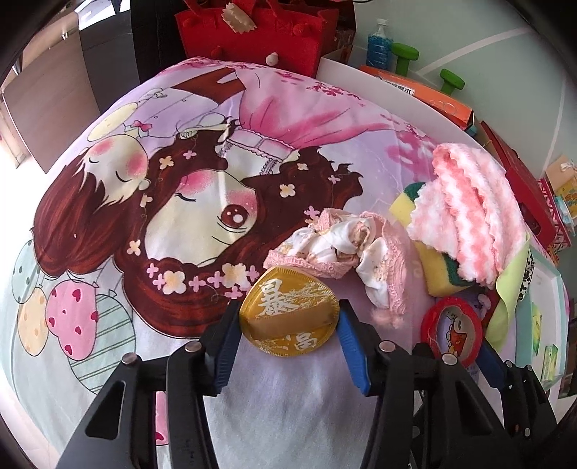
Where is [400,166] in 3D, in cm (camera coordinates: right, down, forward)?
(12.2, -8.8, 20.6)

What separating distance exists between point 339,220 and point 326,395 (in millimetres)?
105

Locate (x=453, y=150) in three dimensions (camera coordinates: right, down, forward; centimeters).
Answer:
(12.9, -7.6, 12.3)

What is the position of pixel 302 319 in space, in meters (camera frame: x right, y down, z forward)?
(0.008, 0.035, 0.105)

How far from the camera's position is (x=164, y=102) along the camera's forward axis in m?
0.177

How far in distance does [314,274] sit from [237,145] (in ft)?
0.443

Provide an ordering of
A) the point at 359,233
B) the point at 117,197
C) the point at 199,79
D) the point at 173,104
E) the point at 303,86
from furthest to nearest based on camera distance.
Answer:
1. the point at 303,86
2. the point at 199,79
3. the point at 173,104
4. the point at 117,197
5. the point at 359,233

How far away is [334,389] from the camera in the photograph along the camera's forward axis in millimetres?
110

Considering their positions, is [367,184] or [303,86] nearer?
[367,184]

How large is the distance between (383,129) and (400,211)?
14.6 cm

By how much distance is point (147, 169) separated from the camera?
0.493 feet

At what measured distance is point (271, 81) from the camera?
24.6cm

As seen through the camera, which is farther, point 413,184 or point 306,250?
point 413,184

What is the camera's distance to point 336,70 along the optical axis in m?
0.274

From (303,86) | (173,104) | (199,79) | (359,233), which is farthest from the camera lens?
(303,86)

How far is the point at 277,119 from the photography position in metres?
0.205

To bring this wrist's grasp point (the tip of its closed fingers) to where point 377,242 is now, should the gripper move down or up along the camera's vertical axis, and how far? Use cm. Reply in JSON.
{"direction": "up", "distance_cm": 3.8}

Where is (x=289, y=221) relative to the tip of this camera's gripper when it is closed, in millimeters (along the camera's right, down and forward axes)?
(1, -53, 24)

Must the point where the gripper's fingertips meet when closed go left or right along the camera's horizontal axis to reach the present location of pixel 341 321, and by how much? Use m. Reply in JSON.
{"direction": "right", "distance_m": 0.028}

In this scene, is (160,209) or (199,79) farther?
(199,79)

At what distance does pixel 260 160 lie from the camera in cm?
17.4

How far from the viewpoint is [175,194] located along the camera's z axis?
148 mm

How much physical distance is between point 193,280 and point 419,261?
0.167 meters

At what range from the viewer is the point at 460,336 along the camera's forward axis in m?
0.125

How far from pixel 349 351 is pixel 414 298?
0.283 ft

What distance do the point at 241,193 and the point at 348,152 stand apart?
117mm

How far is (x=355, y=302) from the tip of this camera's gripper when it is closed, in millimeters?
44
